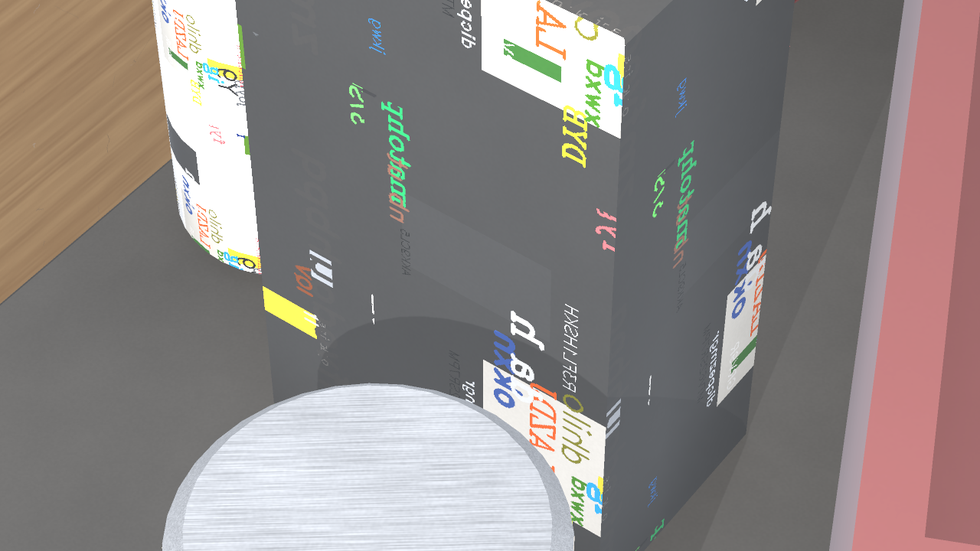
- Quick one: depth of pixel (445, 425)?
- 47.1 centimeters
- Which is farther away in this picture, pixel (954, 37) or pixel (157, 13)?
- pixel (157, 13)
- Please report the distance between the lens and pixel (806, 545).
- 58.9 centimeters
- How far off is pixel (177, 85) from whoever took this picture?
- 60.9 centimeters
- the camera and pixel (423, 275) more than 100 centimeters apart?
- nope
